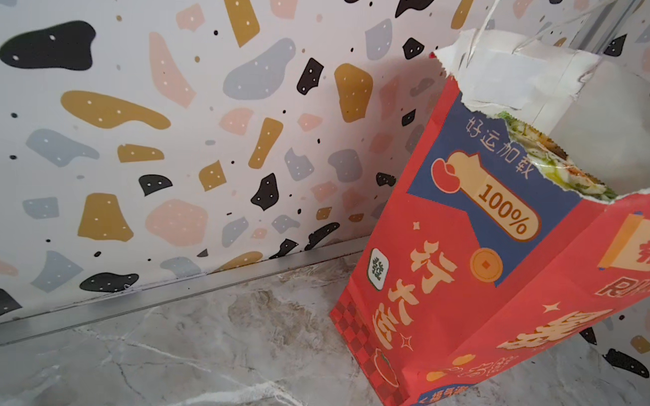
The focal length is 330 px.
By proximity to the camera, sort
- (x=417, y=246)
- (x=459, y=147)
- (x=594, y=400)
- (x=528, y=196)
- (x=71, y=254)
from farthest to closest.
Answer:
(x=594, y=400) > (x=71, y=254) > (x=417, y=246) > (x=459, y=147) > (x=528, y=196)

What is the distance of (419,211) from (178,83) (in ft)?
0.64

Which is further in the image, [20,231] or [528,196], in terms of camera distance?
[20,231]

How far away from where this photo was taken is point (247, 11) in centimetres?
25.6

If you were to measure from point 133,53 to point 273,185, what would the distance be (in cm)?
17.4

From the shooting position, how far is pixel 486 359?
0.24 meters

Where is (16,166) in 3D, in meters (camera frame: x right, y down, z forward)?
(-0.206, -0.022, 0.220)

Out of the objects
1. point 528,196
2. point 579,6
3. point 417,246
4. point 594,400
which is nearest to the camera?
point 528,196

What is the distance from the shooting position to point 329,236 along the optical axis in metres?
0.48

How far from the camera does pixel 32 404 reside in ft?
0.74

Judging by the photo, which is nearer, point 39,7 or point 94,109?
point 39,7

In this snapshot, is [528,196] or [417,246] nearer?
[528,196]

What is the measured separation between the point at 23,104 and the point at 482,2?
42.3 centimetres

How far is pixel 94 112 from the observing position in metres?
0.23

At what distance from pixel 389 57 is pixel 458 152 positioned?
189mm

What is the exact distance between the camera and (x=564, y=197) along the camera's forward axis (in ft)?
0.49

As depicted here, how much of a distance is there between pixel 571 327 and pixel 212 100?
308 millimetres

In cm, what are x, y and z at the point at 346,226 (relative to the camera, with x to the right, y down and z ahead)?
(3.1, 3.6, 49.3)

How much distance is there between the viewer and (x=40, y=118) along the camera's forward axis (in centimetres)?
21.4

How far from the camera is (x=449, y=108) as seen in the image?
0.21m

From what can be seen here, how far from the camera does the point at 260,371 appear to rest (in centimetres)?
28.8

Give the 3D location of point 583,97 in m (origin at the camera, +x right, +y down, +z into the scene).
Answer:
(0.218, -0.081, 0.303)

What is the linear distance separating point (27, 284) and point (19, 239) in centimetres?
4.6
